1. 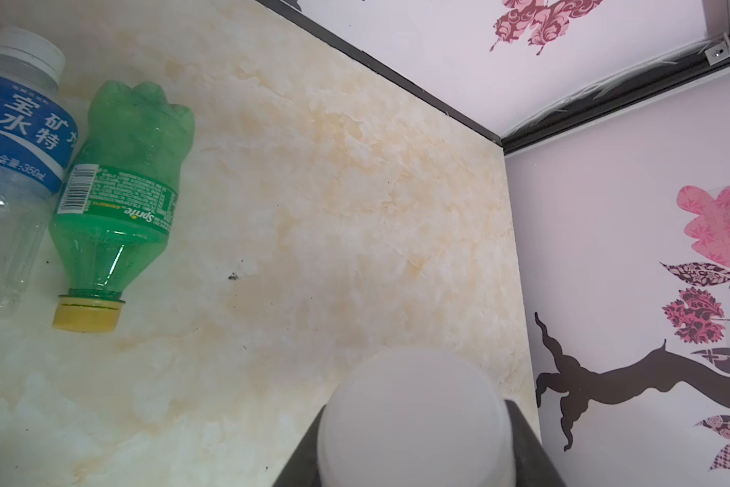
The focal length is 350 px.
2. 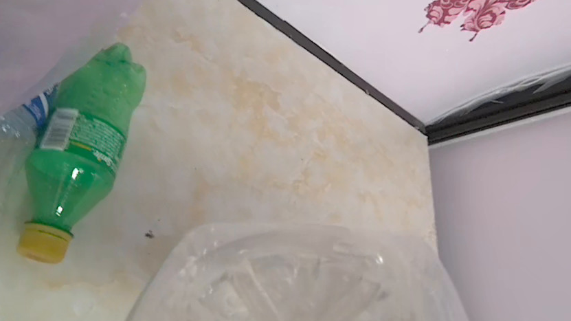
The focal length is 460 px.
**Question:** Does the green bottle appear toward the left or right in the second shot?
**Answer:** left

